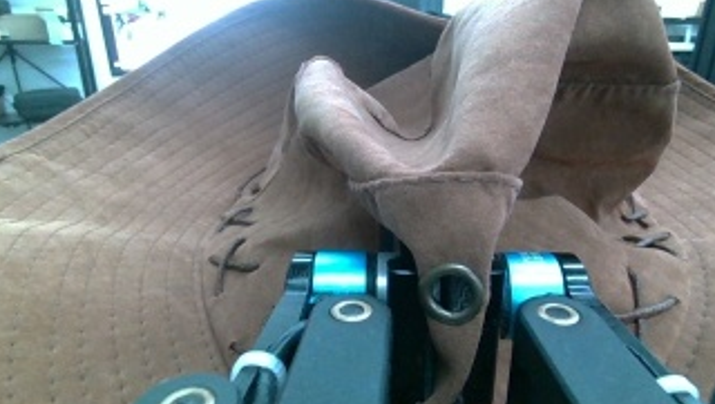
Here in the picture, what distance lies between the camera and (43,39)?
2.48 meters

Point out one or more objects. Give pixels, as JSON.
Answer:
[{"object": "brass eyelet", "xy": [452, 293]}]

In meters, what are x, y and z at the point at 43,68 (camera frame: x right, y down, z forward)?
(-1.708, -0.730, 2.729)

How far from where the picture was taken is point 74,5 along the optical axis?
2498 millimetres

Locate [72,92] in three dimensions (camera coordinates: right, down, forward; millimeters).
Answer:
(-1499, -576, 2632)

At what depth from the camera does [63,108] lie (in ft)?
8.40

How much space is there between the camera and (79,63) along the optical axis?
263.4cm

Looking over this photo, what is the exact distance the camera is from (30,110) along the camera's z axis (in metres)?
2.49

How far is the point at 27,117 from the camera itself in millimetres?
2486

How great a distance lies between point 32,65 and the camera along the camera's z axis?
270.8 cm

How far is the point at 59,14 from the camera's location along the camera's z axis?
8.312 feet
